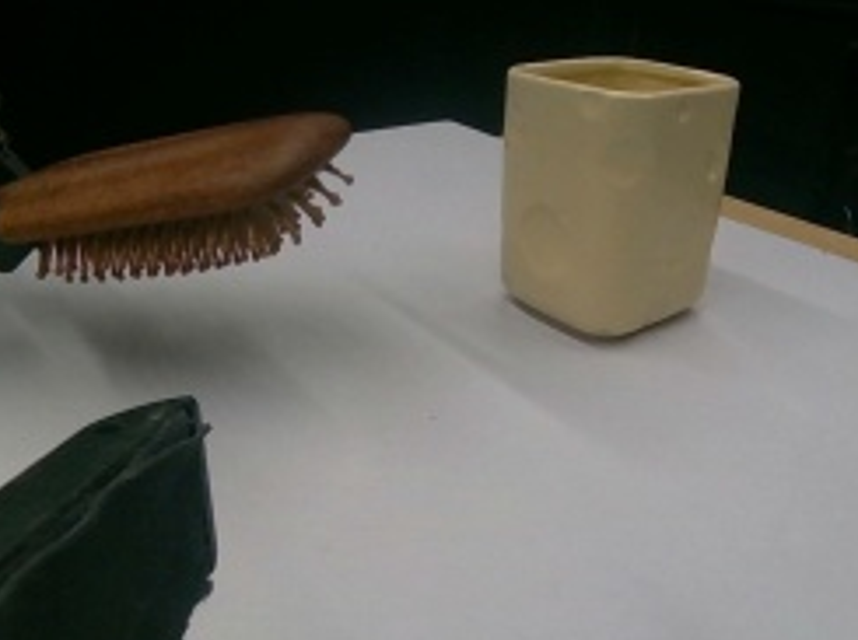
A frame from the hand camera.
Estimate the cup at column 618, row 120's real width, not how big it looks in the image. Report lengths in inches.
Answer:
Roughly 3.9 in.
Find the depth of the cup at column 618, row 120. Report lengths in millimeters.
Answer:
Roughly 295 mm.
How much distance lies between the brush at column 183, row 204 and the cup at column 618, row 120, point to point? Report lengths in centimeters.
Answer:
Roughly 16.5 cm.
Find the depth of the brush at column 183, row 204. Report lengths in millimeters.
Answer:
Roughly 271 mm.
